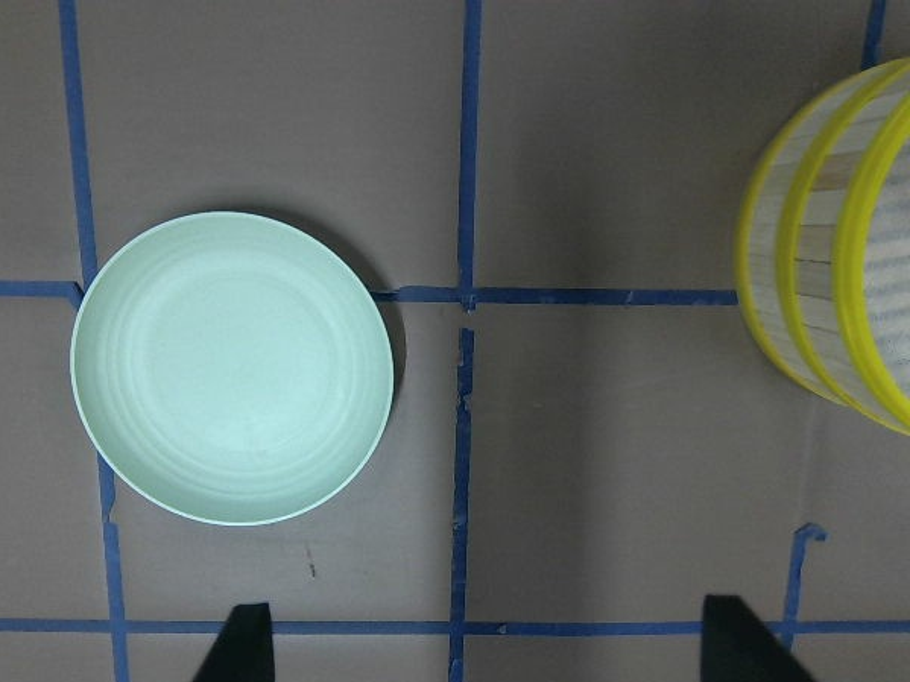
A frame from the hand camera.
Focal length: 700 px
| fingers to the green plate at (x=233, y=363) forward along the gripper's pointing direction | 0.305 m |
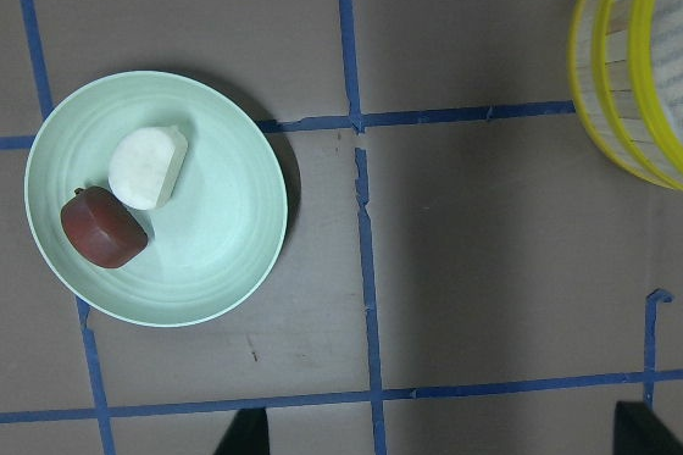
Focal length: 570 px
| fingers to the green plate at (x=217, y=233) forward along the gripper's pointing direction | 0.306 m |
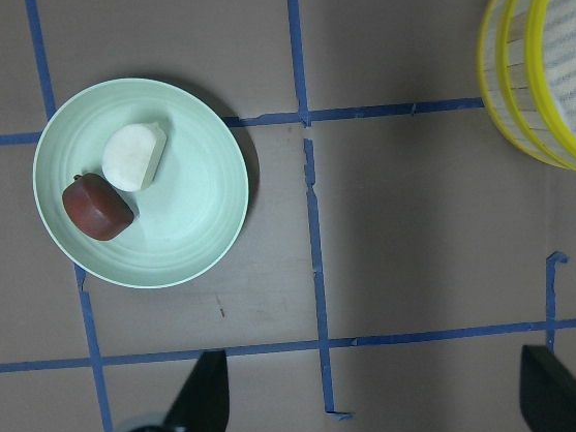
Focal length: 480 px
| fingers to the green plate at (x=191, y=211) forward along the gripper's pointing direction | 0.318 m |
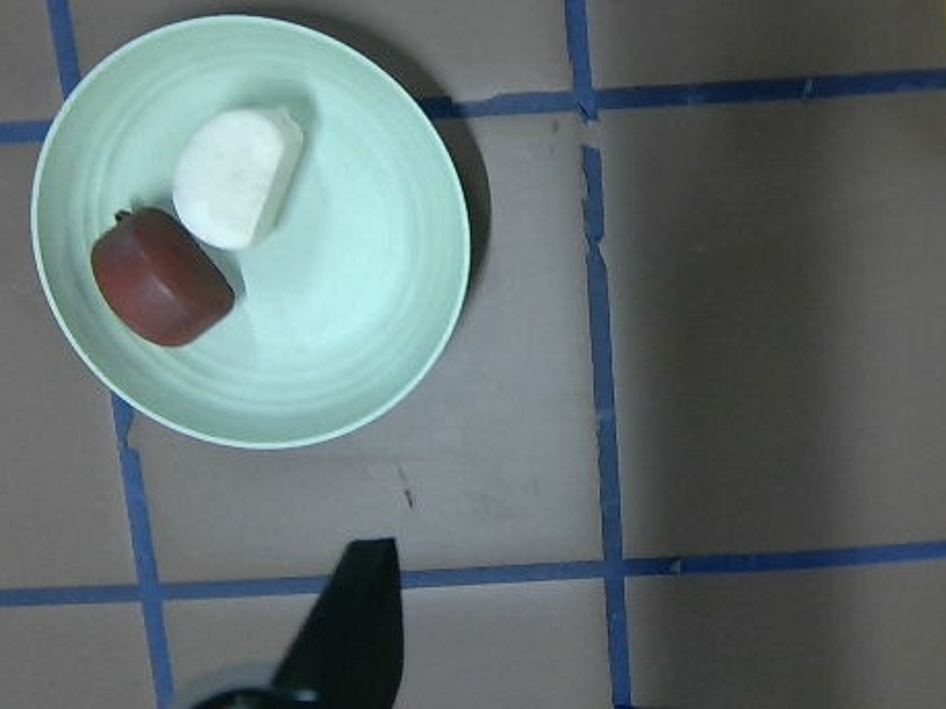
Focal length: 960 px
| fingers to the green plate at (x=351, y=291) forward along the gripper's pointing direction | 0.306 m |
